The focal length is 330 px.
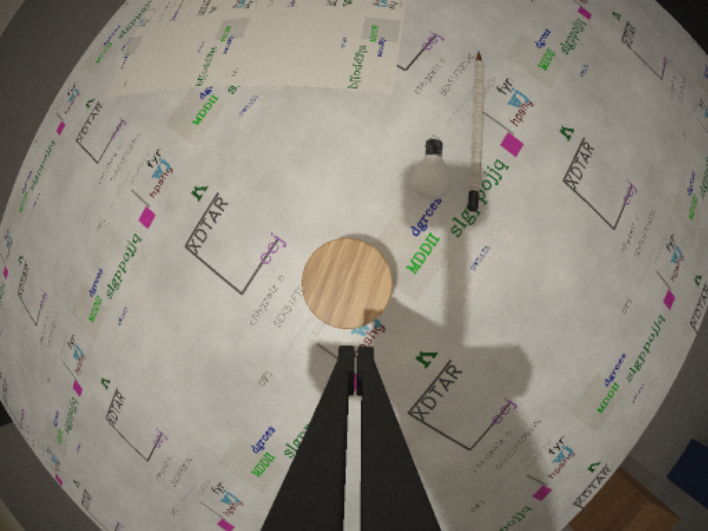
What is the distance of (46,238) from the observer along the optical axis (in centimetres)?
25.0

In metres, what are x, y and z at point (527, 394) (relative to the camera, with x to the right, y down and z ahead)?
(0.133, 0.099, 0.212)

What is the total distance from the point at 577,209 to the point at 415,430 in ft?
0.69

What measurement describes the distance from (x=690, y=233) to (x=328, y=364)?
36.5 cm

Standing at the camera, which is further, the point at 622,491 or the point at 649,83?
the point at 622,491

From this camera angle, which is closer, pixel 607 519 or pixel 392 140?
pixel 392 140

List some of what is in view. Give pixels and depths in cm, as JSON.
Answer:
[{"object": "cylinder", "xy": [347, 284], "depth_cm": 19.4}, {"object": "bulb", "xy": [432, 173], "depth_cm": 19.3}, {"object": "pencil", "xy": [477, 134], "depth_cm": 21.0}]

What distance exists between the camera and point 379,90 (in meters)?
0.22

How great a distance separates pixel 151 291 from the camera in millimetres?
236

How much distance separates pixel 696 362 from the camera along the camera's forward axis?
0.90 m

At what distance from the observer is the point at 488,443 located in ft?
0.70

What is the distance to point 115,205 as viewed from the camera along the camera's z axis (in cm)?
24.0

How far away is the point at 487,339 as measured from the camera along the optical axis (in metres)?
0.21

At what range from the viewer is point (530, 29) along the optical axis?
0.21 metres

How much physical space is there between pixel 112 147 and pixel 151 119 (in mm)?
52

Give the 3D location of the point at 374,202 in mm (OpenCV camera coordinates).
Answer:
(14, -43, 222)

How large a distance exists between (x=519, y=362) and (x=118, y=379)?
13.68 inches

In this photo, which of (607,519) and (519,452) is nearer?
(519,452)
